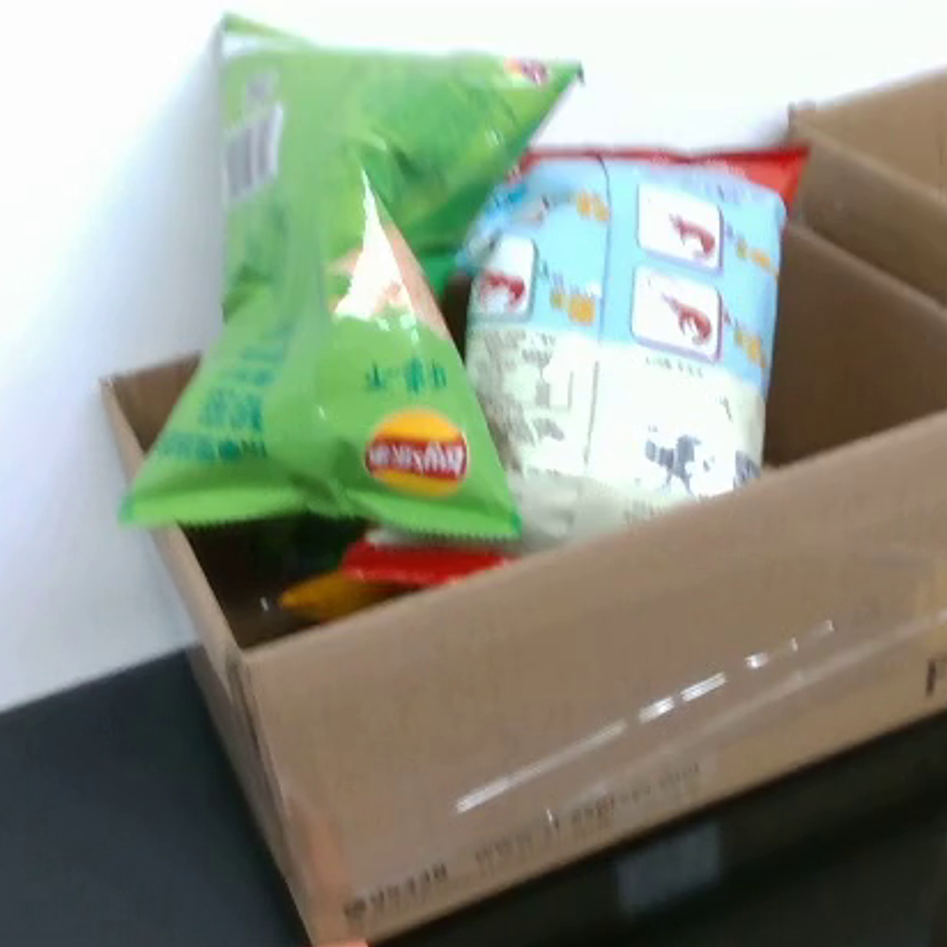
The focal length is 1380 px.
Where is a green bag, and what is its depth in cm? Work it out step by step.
Location: (332, 403)
Edges: (321, 514), (386, 54)
Apparent size = sqrt((386 - 321)^2 + (514 - 54)^2) = 465 px
Real size ≈ 15.5 cm
Distance = focal length * real size / apparent size = 1380 * 15.5 / 465 = 46.0 cm
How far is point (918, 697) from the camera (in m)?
0.570
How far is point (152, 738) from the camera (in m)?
0.622
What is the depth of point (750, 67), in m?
0.634
